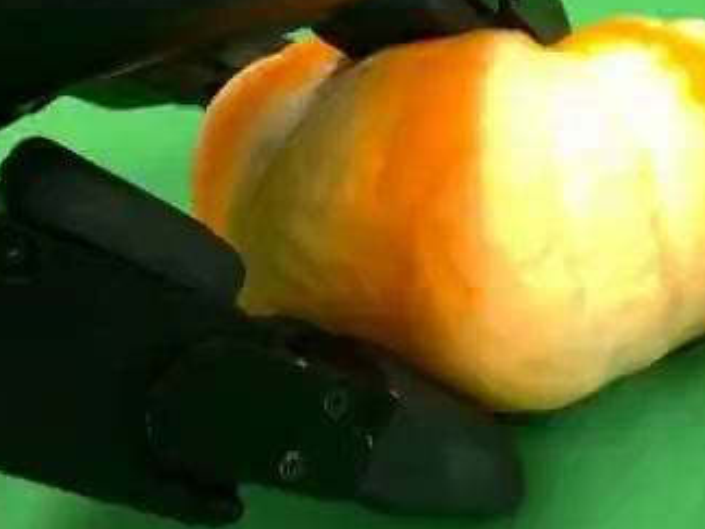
Pixel (599,109) — depth (centimeters)? A rough figure will do. Answer in a sentence.
Its depth is about 11 centimetres.
Pixel (629,406) — depth (centimeters)? A rough figure will do. Answer in a sentence.
Its depth is about 13 centimetres.
Pixel (510,277) — depth (centimeters)? A rough figure will do. Answer in a sentence.
Its depth is about 11 centimetres.
Pixel (590,173) — depth (centimeters)? A rough figure will do. Answer in a sentence.
Its depth is about 11 centimetres.
